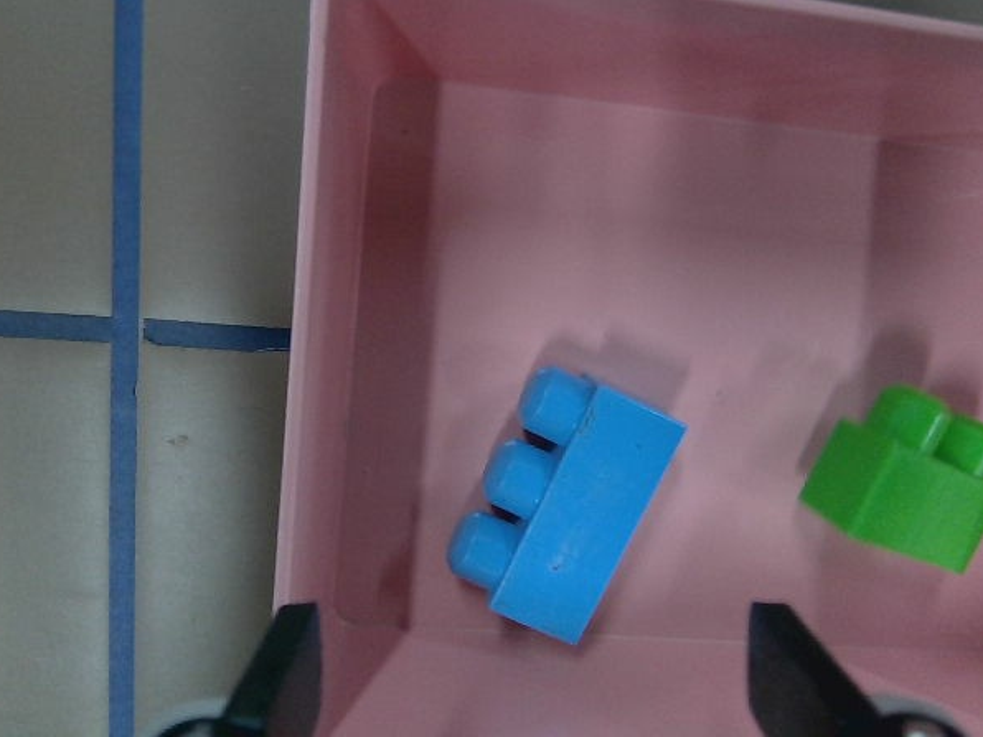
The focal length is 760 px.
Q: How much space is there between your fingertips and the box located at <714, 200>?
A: 20.4 centimetres
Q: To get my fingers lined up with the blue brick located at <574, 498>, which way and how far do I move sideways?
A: 2.1 centimetres right
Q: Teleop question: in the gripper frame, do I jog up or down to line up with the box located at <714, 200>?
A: up
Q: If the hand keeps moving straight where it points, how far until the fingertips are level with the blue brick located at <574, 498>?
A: 12.4 centimetres
